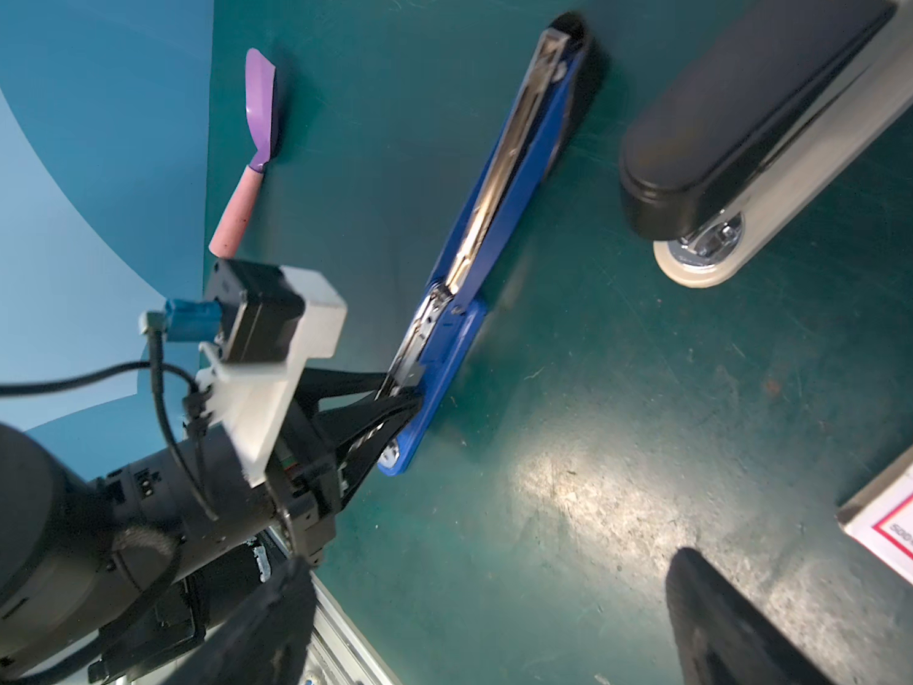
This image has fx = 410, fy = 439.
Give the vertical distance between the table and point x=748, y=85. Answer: 3.1 in
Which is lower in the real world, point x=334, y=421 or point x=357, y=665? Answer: Point x=357, y=665
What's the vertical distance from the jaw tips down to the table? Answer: 5.0 in
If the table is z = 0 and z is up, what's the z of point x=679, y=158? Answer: 3.3 in
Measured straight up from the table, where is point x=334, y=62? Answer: 0.0 in
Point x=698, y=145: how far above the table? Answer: 3.3 in
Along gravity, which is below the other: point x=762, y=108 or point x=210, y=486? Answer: Point x=762, y=108
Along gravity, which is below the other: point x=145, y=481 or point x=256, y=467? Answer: Point x=256, y=467
